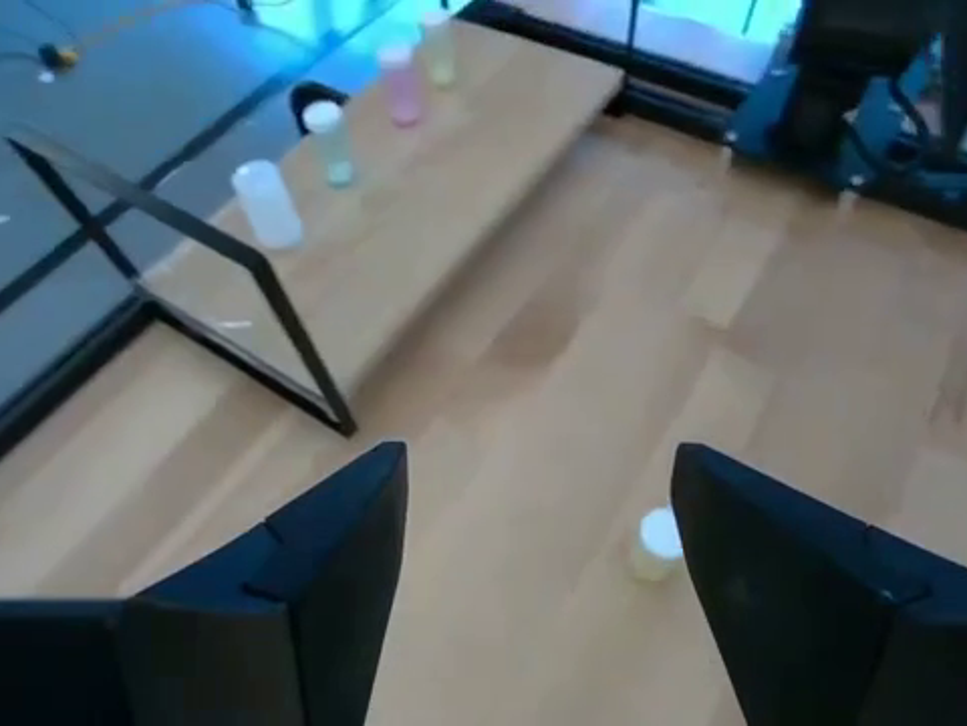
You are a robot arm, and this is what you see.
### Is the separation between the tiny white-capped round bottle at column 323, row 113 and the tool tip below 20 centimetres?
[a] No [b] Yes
[a] No

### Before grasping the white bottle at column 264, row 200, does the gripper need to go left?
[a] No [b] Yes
[b] Yes

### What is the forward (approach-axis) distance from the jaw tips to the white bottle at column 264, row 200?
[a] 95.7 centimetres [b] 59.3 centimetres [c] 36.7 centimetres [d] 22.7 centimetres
[c] 36.7 centimetres

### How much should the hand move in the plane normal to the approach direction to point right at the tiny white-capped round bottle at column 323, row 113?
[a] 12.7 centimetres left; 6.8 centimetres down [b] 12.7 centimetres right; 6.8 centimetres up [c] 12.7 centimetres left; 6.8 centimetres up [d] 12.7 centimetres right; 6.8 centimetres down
[c] 12.7 centimetres left; 6.8 centimetres up

